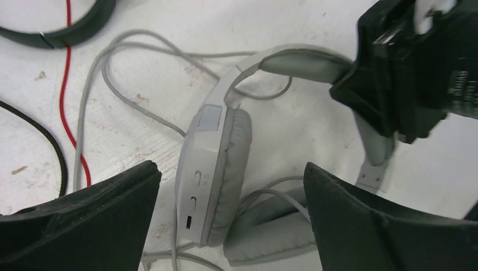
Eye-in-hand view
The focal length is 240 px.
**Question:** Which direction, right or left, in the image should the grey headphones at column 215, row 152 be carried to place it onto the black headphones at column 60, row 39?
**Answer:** Left

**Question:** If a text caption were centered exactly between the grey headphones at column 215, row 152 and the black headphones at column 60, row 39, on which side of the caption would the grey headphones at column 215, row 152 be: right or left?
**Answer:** Right

